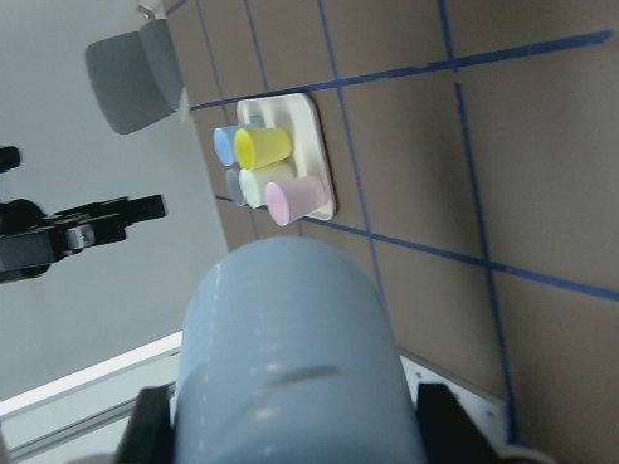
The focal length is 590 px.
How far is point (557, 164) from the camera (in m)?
0.564
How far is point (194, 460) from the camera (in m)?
0.114
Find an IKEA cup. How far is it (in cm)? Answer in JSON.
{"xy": [263, 146], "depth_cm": 103.2}
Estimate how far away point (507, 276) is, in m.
0.668
